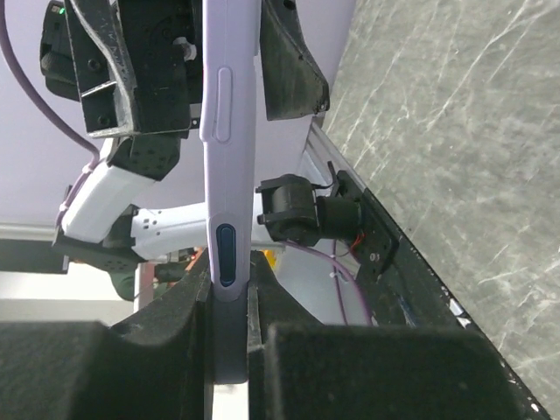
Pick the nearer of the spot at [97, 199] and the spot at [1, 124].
The spot at [97, 199], it seems.

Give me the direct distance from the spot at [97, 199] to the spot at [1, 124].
Estimated: 0.416 m.

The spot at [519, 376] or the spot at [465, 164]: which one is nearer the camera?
The spot at [519, 376] sits closer.

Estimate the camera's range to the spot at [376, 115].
0.554 m, roughly.

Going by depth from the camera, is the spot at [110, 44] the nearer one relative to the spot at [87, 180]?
yep

